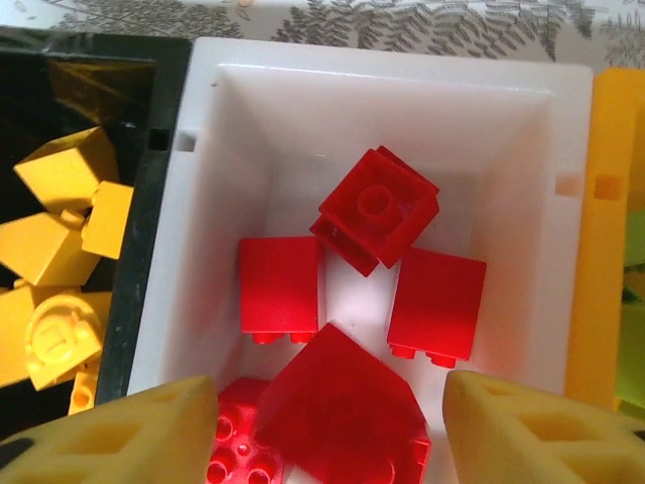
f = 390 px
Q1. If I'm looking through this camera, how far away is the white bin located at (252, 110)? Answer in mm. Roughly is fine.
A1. 147

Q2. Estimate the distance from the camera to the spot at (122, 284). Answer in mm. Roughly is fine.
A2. 120

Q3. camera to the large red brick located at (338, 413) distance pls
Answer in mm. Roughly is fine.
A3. 106

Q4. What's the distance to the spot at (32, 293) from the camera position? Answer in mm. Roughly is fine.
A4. 171

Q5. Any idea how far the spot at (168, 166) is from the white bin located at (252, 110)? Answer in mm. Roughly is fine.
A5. 42

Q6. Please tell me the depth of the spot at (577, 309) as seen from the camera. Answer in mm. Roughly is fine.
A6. 103

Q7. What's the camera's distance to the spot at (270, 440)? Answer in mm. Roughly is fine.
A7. 105

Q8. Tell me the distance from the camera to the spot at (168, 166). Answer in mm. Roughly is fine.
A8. 122

